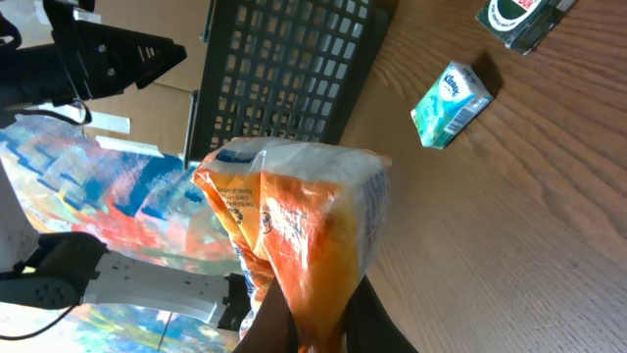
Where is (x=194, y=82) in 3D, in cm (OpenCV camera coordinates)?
(-31.2, -24.7, 85.1)

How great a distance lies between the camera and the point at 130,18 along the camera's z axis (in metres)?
0.74

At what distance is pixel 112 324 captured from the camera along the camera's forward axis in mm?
1328

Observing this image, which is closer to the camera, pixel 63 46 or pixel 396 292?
pixel 63 46

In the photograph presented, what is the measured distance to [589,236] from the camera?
0.20 m

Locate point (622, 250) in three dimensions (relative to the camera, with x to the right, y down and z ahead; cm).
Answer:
(17.8, 4.3, 18.0)

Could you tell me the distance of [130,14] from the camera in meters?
0.73

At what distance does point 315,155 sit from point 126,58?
30.9 cm

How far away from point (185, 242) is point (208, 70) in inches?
32.17

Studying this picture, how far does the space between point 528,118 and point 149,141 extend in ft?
3.05

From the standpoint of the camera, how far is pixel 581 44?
22.5 centimetres

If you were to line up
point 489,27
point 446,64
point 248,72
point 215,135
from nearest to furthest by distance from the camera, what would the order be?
point 489,27 → point 446,64 → point 248,72 → point 215,135

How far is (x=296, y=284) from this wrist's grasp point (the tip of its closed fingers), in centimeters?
2.7

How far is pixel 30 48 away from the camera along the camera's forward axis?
31.8cm

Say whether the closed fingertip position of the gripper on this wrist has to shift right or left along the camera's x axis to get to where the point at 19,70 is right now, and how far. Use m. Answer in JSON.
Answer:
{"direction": "left", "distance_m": 0.288}

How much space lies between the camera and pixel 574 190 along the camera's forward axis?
210mm

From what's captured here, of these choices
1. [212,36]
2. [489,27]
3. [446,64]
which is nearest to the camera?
[489,27]

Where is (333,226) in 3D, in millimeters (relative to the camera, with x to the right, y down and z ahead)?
(5, 11, 68)

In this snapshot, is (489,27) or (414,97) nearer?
(489,27)

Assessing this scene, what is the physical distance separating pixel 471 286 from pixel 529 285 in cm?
5.2

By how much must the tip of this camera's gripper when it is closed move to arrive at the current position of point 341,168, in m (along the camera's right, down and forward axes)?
(0.007, -0.036, -0.020)

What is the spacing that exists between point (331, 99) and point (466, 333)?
1.381 feet

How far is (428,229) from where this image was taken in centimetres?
33.8

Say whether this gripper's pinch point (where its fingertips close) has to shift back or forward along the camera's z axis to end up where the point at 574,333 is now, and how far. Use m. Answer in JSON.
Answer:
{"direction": "forward", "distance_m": 0.099}

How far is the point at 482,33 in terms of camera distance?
0.32 metres

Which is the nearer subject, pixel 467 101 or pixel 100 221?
pixel 467 101
